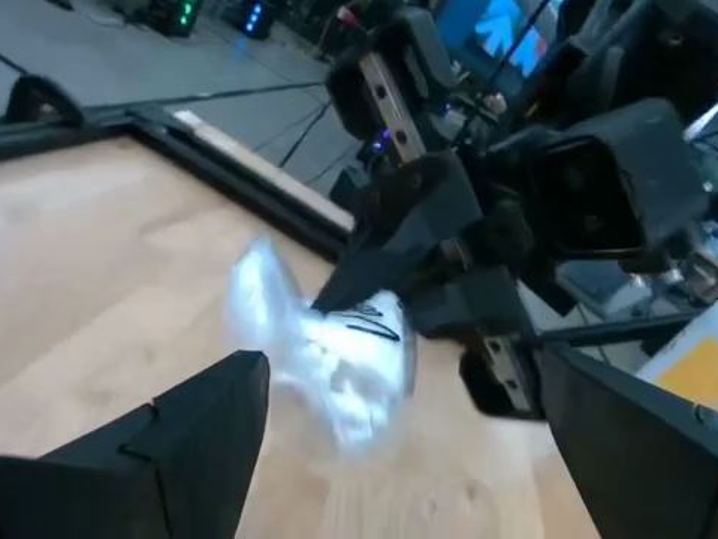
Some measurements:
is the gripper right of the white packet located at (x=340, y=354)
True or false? True.
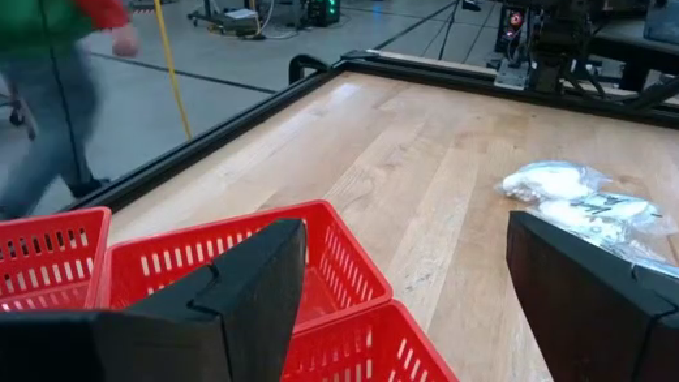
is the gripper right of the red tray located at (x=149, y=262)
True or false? True.
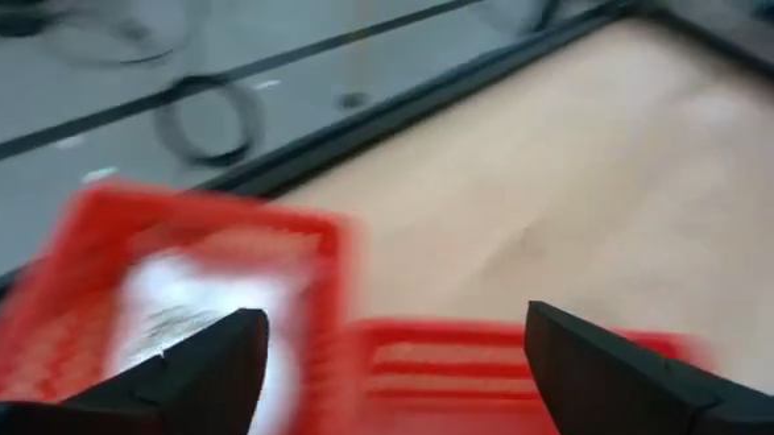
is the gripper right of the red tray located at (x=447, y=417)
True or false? False.
